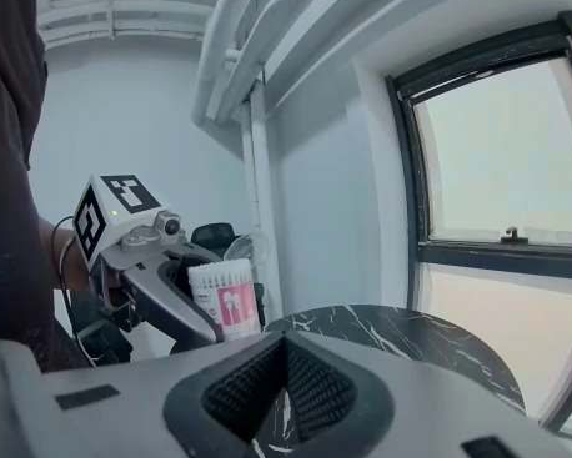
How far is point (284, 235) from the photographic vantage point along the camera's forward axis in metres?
1.330

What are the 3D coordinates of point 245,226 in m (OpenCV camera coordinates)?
(-0.329, -0.021, 1.520)

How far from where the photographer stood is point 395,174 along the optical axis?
0.742 meters

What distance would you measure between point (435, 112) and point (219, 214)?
1478 millimetres

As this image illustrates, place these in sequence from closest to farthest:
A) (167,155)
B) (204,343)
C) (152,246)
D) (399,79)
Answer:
(204,343) → (152,246) → (399,79) → (167,155)

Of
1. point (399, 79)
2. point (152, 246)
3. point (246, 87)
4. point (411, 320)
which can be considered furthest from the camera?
point (246, 87)

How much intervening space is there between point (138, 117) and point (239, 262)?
1.663m

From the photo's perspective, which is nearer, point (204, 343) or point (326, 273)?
point (204, 343)

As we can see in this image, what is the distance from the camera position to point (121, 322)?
0.149 metres

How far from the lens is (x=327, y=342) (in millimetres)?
84

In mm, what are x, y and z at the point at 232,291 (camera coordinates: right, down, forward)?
(-42, 49, 141)

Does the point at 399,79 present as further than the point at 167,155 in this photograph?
No

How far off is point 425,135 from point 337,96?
0.451 metres

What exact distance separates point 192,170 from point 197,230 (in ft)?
1.557

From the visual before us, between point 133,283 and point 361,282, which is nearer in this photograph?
point 133,283

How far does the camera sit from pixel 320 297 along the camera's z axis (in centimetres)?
104.2

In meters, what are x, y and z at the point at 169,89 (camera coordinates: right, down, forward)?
(-0.934, -1.131, 1.202)

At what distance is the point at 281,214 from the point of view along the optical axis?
132.7 centimetres

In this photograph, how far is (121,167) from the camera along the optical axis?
106.8cm

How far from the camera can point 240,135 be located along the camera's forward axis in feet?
4.951

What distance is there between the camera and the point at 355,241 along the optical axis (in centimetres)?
78.9

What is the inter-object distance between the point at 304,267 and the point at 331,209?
0.440 m

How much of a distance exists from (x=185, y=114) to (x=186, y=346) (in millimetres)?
1691
